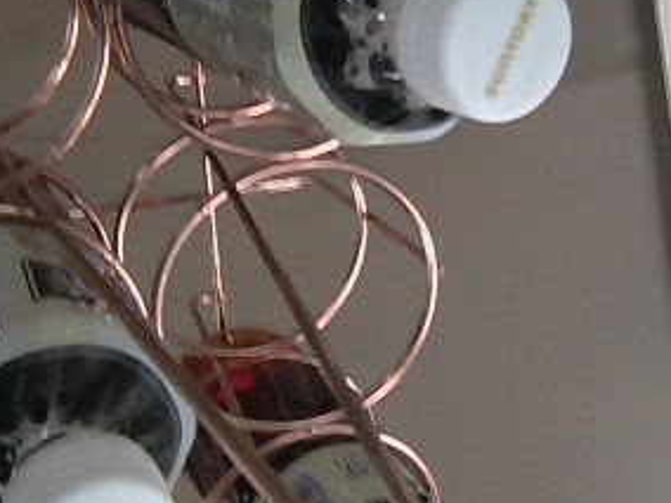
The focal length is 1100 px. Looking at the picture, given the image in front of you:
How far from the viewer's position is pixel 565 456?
2.171ft

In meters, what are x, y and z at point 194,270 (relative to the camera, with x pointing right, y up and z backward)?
(-0.072, -0.010, -0.570)

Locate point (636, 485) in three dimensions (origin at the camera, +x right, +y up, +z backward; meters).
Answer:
(0.190, -0.148, -0.681)

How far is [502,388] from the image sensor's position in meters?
0.63

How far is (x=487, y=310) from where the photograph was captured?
1.994ft

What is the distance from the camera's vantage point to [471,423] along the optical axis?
640 millimetres

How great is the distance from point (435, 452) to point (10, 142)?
0.969 ft

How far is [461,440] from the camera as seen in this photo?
0.64m

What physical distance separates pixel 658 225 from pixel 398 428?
0.615ft

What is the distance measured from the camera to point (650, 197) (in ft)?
1.95

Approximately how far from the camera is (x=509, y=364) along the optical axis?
626 millimetres

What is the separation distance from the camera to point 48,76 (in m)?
0.51

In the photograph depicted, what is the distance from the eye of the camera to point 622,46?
1.816 ft

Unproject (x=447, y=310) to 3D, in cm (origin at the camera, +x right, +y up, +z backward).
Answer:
(6.2, -3.3, -60.4)
